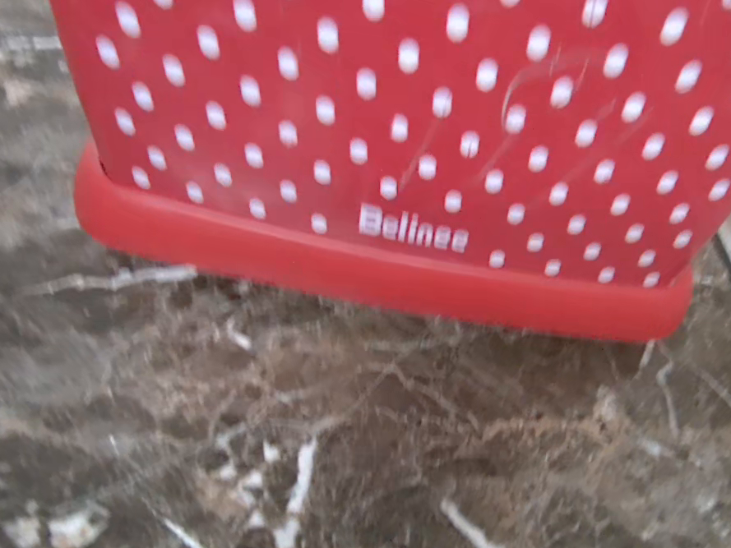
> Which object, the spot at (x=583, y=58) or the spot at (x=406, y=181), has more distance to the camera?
spot at (x=406, y=181)
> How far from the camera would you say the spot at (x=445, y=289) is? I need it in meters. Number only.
0.226
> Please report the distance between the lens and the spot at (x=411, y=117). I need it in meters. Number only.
0.180
